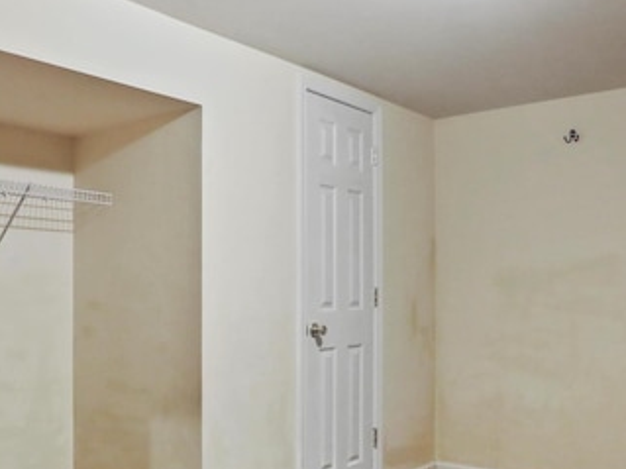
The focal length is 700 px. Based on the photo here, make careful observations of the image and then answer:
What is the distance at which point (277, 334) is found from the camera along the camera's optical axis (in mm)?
3138

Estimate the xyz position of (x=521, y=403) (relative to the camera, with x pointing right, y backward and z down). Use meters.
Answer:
(1.18, -4.08, 0.97)

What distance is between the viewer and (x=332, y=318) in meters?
3.49

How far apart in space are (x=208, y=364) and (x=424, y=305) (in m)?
1.87

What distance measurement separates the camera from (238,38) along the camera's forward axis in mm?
2940

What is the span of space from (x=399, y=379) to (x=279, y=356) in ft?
3.65

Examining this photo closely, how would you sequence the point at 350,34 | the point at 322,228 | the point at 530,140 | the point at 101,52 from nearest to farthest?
the point at 101,52, the point at 350,34, the point at 322,228, the point at 530,140

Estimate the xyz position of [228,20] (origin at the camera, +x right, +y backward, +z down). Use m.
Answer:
(-0.33, -2.74, -0.83)

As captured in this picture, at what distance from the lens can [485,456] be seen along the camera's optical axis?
4.16 meters

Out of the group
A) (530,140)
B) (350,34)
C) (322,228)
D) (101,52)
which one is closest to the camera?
(101,52)

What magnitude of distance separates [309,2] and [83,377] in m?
1.97

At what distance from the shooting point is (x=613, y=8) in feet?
8.99

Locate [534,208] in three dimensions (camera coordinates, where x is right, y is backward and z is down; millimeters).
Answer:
(1247, -4098, -139)

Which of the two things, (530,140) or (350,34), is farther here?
(530,140)

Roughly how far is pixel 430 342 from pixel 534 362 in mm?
608

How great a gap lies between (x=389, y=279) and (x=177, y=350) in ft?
4.97

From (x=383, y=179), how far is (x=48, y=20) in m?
2.15

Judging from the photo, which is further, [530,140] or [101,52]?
[530,140]

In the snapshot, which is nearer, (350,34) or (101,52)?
(101,52)

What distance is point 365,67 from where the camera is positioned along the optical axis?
338 cm

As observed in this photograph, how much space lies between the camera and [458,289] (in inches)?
171

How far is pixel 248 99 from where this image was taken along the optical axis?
3029 millimetres

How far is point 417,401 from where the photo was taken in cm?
418
